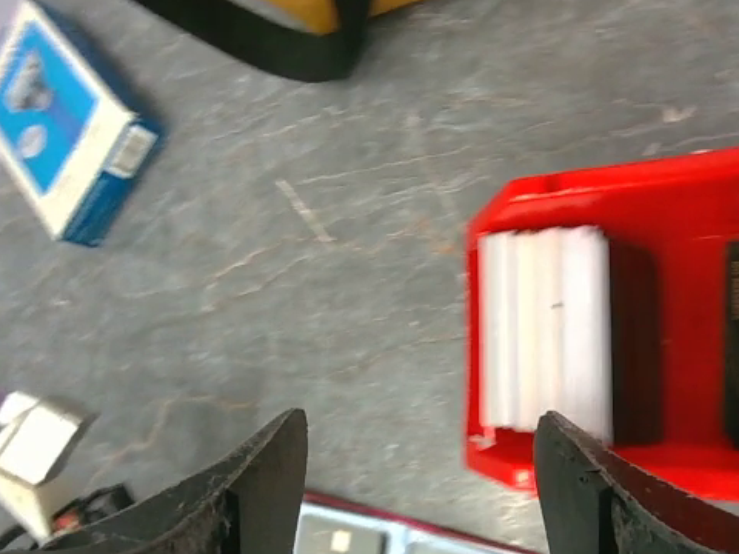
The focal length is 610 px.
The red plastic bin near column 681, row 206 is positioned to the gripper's right.
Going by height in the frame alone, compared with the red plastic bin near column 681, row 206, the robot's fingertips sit lower.
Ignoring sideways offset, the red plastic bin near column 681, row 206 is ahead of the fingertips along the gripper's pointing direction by 11 cm.
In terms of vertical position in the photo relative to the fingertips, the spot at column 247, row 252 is further up.
